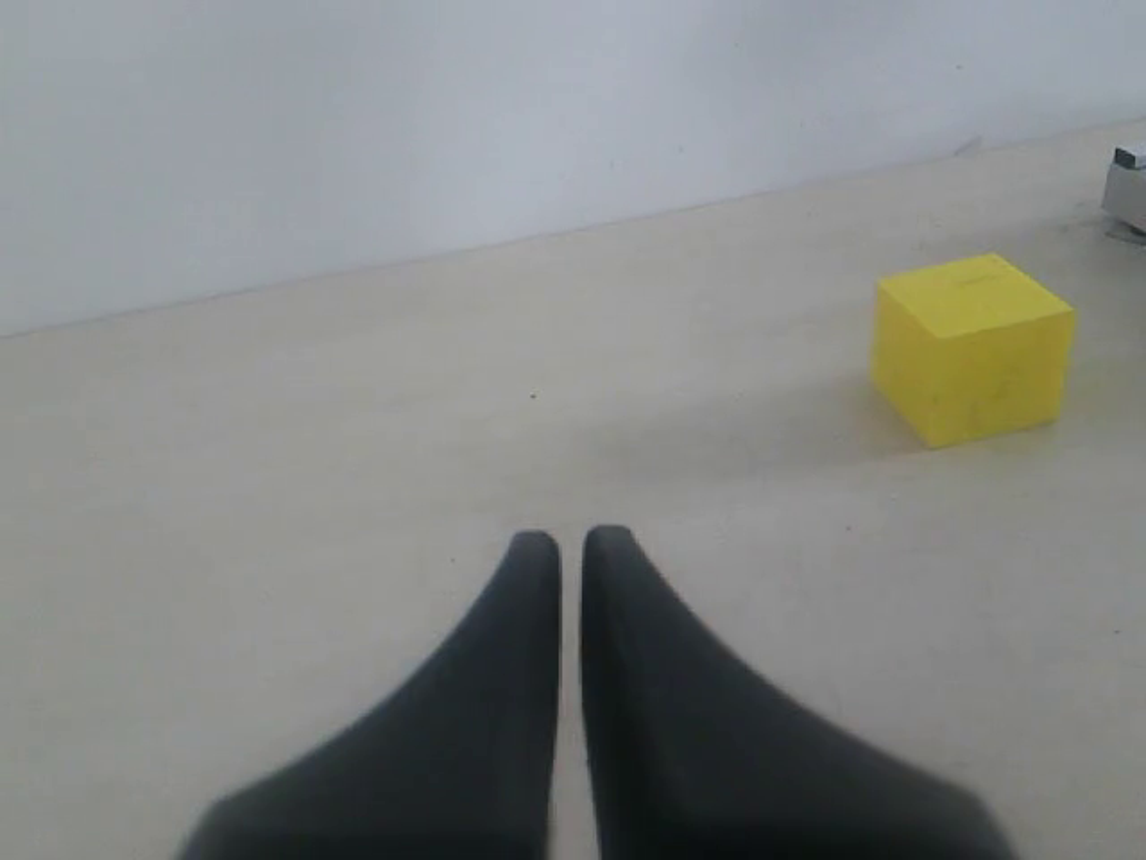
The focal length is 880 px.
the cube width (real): 9.1 cm
